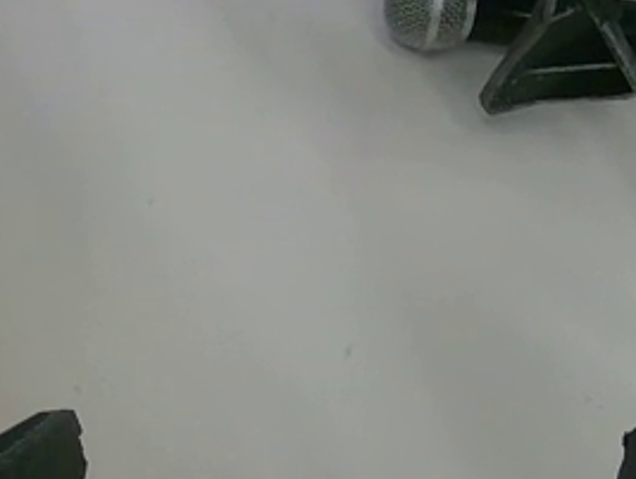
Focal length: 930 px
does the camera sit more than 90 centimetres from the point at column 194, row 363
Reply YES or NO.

NO

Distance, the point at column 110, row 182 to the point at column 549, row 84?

22.2 centimetres

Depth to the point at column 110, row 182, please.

46.8 centimetres

